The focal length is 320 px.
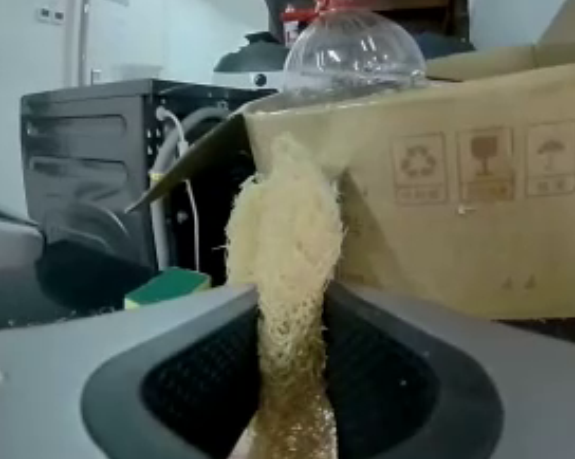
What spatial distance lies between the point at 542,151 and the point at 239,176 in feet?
2.427

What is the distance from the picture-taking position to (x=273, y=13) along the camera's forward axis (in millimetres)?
1900

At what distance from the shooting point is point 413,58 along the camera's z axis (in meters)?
0.412

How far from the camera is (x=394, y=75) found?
39.6cm

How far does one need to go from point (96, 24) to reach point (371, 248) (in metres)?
2.733

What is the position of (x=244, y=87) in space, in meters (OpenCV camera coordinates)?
(-0.186, -0.575, 1.222)

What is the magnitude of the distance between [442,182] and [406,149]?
46 mm

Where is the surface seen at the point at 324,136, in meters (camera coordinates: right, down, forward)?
(0.036, -0.089, 0.300)

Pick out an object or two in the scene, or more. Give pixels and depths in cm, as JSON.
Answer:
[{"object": "sponge", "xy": [290, 227], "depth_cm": 9.7}]

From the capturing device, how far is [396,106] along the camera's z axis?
0.845 ft

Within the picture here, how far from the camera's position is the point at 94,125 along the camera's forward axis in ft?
1.954

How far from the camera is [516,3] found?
81.8 cm

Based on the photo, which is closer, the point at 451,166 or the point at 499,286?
the point at 451,166

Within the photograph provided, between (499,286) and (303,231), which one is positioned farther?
(499,286)

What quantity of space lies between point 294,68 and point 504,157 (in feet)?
1.105

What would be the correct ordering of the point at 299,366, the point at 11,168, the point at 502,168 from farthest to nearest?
the point at 11,168 → the point at 502,168 → the point at 299,366

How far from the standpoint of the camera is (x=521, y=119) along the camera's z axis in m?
0.221

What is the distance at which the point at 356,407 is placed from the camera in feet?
0.341
